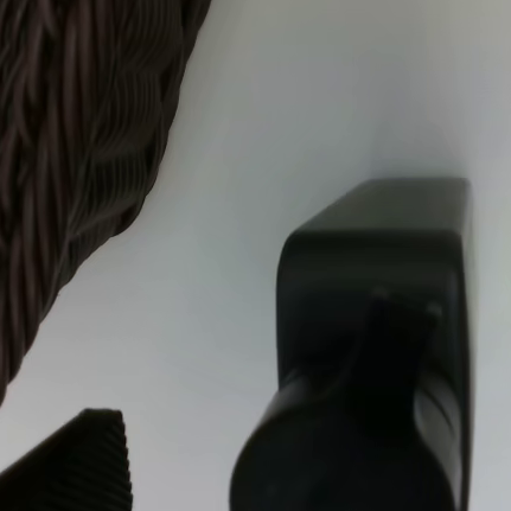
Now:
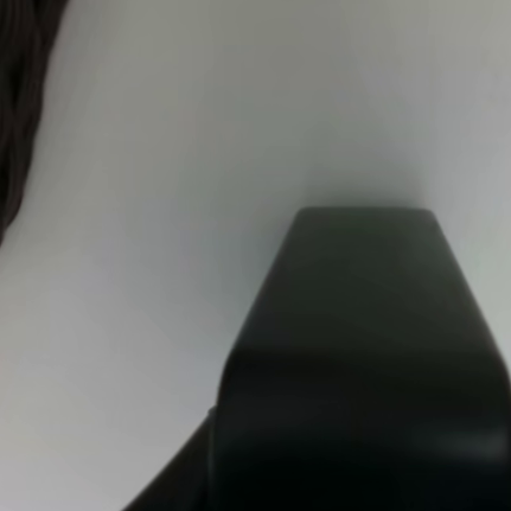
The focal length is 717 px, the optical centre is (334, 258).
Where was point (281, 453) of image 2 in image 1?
[367, 300]
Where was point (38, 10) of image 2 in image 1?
[184, 22]
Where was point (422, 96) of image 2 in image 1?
[476, 93]
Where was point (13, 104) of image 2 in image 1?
[162, 93]
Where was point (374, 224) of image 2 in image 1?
[433, 190]
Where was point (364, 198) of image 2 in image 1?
[426, 175]
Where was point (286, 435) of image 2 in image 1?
[371, 289]
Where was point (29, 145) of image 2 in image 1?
[167, 126]
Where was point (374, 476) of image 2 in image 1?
[427, 315]
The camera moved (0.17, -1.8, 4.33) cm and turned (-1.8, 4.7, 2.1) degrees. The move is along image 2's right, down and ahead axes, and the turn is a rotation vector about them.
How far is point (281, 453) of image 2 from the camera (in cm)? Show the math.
Same point in image 1: (367, 300)
Lens distortion: small
Without the rotation = (367, 300) rotated by (1.8, -4.7, -2.1) degrees = (309, 277)
Shift in y = 277 - 453 = -176 px
Pixels from centre = 277 - 258 = 19 px
Depth = (focal length · move down - pixels from centre · move ahead) / shift = (717 · (-1.8) - 19 · 4.33) / (-176) = (-1290.6 - 82.27) / (-176) = -1372.87 / (-176) = 7.8 cm
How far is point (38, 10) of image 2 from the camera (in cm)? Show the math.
Same point in image 1: (184, 22)
Lens distortion: small
Without the rotation = (184, 22) rotated by (1.8, -4.7, -2.1) degrees = (110, -2)
Shift in x = 110 - 38 = 72 px
Pixels from centre = 110 - 334 = -224 px
Depth = (focal length · move right - pixels from centre · move ahead) / shift = (717 · 0.17 - (-224) · 4.33) / 72 = (121.89 - (-969.92)) / 72 = 1091.81 / 72 = 15.2 cm
